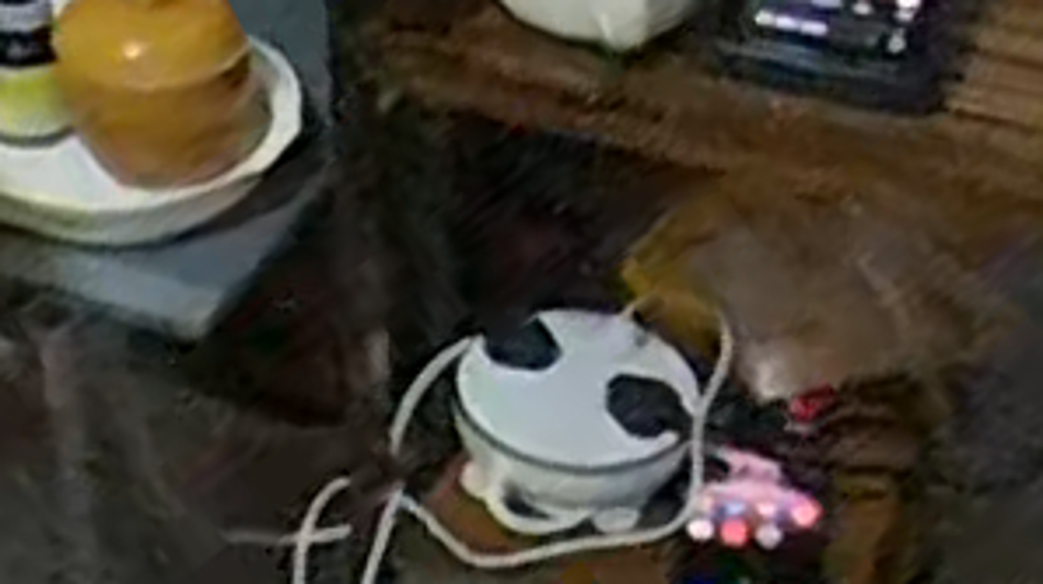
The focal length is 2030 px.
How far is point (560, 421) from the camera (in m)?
1.033
